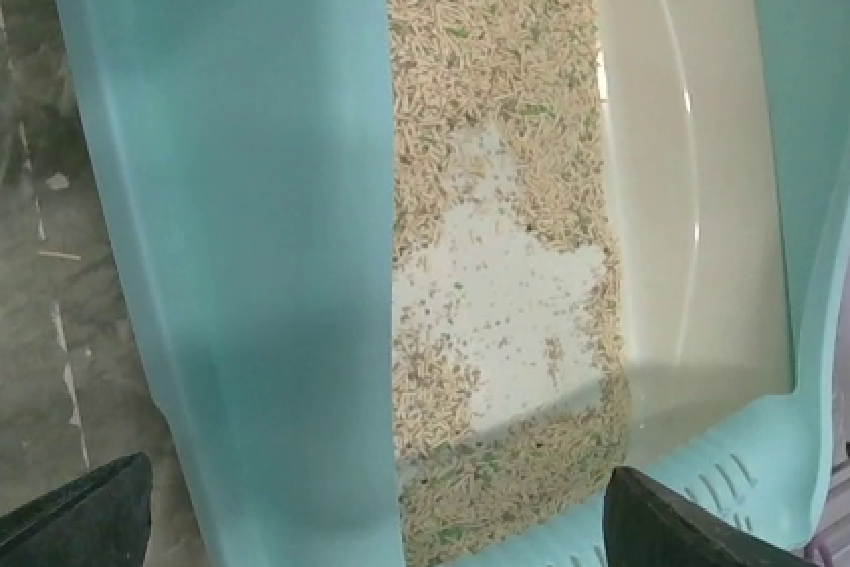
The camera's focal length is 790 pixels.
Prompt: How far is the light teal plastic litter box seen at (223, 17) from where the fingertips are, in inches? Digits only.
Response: 4.5

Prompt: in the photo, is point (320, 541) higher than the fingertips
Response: no

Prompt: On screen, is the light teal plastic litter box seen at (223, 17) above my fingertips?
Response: yes

